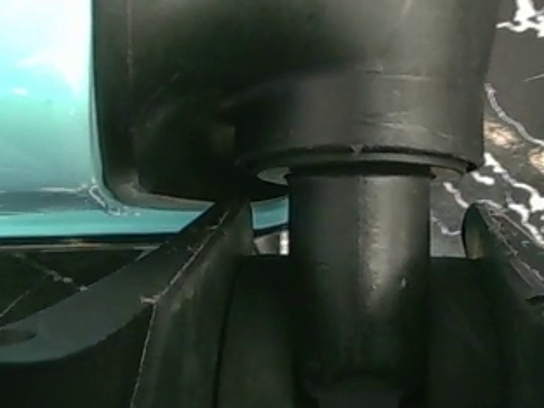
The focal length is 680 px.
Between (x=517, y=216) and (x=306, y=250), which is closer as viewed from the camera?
(x=306, y=250)

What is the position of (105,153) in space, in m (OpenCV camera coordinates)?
(-0.025, -0.008, 0.108)

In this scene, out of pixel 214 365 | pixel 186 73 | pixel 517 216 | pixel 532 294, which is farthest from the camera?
pixel 517 216

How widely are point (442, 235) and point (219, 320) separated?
0.27 metres

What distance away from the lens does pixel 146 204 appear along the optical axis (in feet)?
0.43

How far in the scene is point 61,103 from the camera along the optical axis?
0.10 meters

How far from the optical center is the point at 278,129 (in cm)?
10.6

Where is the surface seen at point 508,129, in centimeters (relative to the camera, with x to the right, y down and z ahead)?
(12.6, -4.0, 34.9)

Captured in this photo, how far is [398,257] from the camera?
0.11m

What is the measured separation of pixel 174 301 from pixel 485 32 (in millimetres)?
66

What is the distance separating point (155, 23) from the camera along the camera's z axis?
0.10m

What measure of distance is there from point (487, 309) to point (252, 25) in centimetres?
5.4

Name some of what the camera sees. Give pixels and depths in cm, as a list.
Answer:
- black twin caster wheel [357,282]: 10.8 cm

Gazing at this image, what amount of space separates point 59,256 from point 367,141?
9.05 inches

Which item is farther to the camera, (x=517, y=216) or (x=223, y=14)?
(x=517, y=216)

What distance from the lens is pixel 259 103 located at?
10.7cm

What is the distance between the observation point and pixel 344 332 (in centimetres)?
10.8

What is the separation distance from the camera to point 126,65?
102 mm
